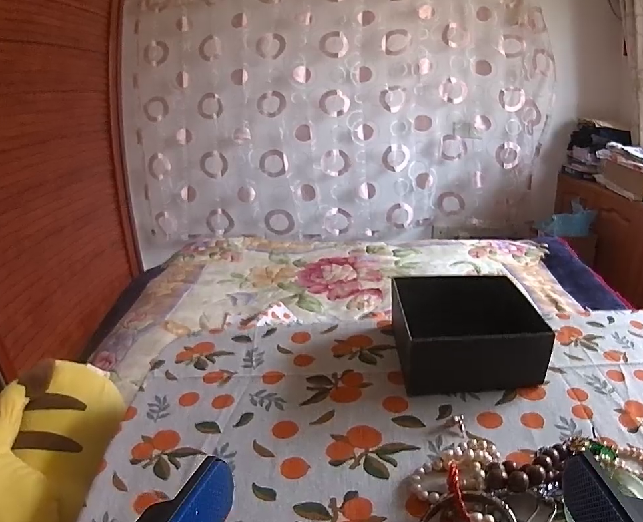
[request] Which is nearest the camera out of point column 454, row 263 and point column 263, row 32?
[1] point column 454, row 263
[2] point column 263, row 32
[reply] 1
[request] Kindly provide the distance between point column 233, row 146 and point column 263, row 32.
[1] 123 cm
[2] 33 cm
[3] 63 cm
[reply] 3
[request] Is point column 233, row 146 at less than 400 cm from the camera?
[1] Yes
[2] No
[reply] 1
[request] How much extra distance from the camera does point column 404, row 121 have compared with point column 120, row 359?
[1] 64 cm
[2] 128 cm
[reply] 2
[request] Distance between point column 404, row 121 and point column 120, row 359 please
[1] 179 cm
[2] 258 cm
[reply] 1
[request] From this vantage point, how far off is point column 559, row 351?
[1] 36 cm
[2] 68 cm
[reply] 1
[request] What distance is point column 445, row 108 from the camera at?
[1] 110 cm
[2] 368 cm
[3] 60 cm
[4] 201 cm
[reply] 4
